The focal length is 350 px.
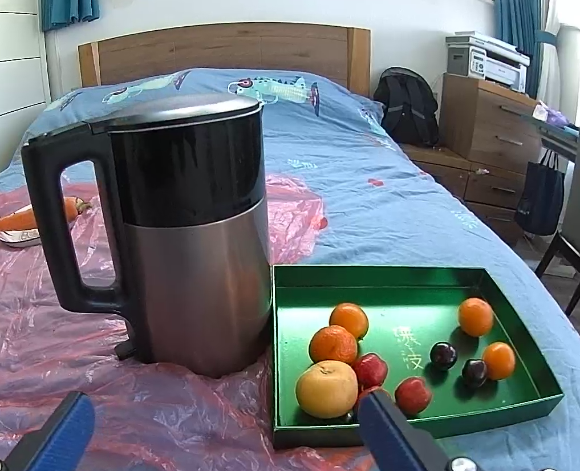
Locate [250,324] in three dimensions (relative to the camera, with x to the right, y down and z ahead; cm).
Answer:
(-3.5, 8.0, 30.9)

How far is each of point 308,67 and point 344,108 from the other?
0.473m

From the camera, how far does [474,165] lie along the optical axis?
5.231 ft

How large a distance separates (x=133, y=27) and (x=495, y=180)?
2.065 metres

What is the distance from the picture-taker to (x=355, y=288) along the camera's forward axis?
433 mm

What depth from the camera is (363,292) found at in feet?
1.398

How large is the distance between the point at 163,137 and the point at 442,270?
14.82 inches

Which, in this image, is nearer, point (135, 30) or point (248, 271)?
point (248, 271)

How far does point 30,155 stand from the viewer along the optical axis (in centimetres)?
18.3

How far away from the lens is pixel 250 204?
265mm

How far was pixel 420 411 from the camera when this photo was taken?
0.272 m

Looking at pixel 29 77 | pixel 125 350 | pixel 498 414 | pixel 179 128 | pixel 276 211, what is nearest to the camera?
pixel 179 128

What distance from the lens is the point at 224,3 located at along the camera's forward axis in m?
1.556

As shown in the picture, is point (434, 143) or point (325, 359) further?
point (434, 143)

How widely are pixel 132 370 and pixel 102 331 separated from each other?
0.089 m

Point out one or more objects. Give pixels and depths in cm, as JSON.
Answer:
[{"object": "green tray", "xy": [516, 409], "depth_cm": 24.5}, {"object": "fruits", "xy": [413, 396], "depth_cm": 26.3}]

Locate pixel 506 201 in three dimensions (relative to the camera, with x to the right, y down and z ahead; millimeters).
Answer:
(1193, -234, 1657)

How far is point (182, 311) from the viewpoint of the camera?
0.890 ft
